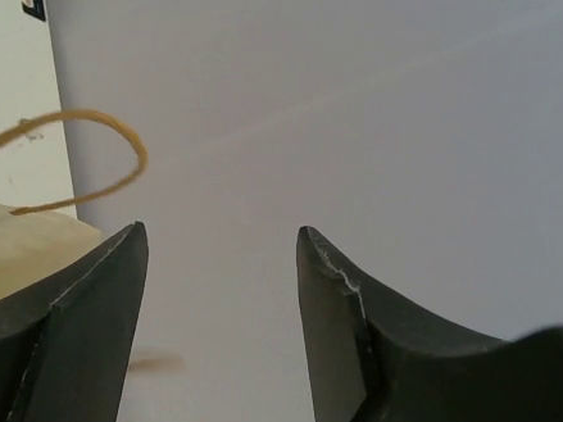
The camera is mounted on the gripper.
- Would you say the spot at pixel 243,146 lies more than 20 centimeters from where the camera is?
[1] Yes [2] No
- 1
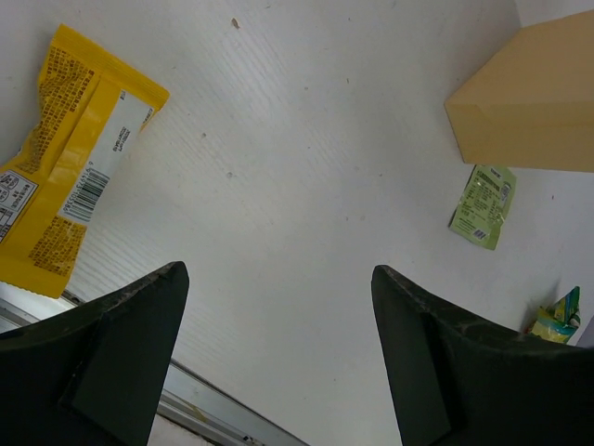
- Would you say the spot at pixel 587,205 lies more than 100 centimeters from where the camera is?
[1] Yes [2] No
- 2
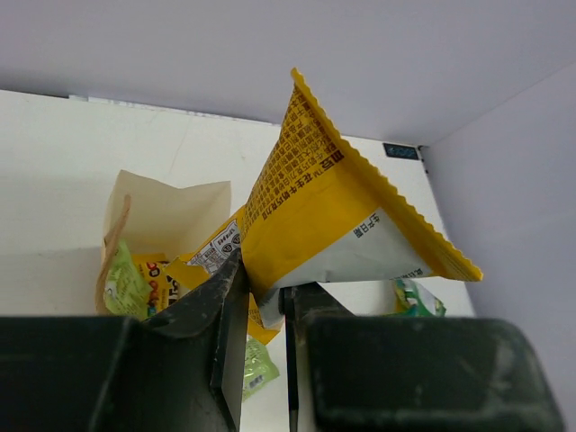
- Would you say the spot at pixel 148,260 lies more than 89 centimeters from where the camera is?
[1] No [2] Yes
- 1
